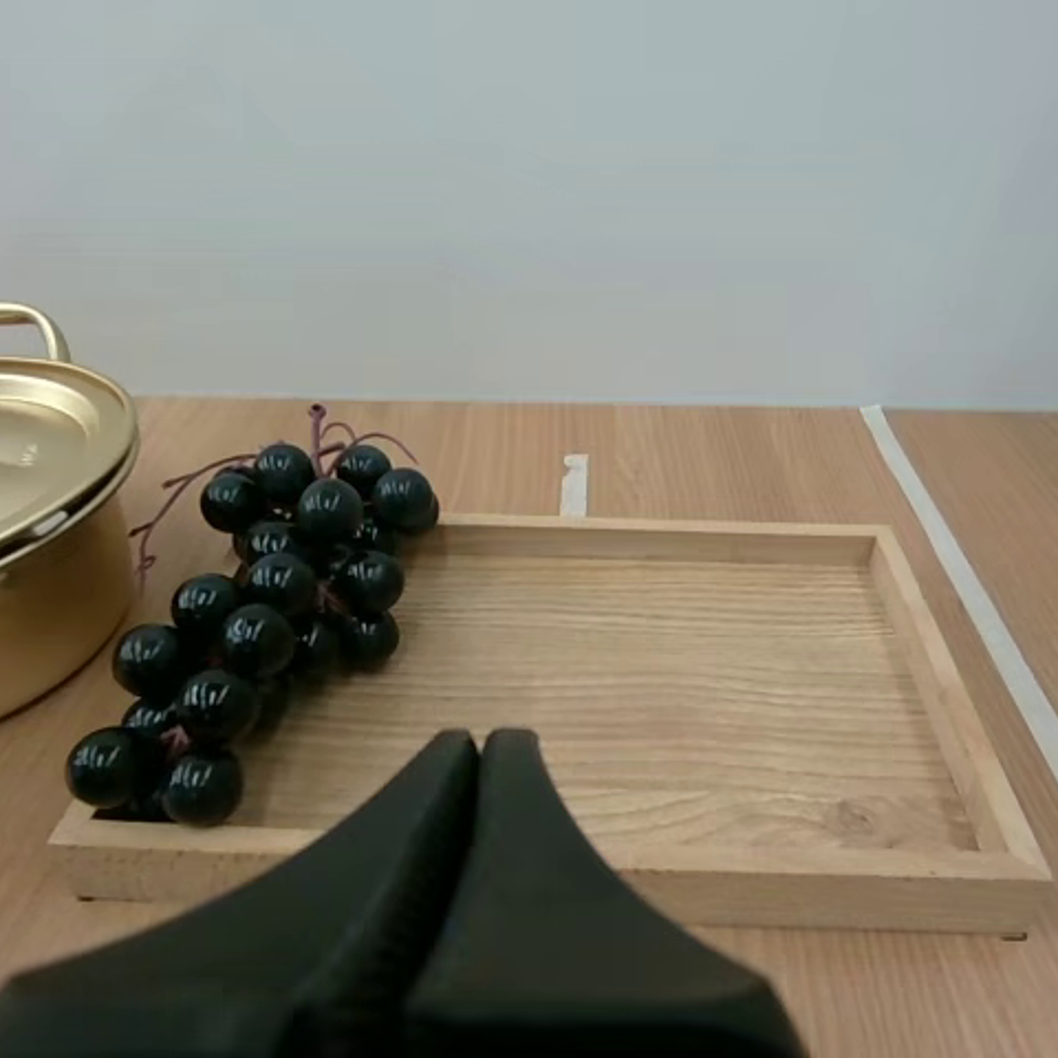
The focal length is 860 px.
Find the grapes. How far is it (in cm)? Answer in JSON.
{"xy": [270, 620], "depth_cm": 23.8}
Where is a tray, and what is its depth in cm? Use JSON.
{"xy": [752, 686], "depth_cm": 29.0}
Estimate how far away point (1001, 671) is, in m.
0.31
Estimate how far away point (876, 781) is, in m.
0.26
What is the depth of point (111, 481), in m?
0.28
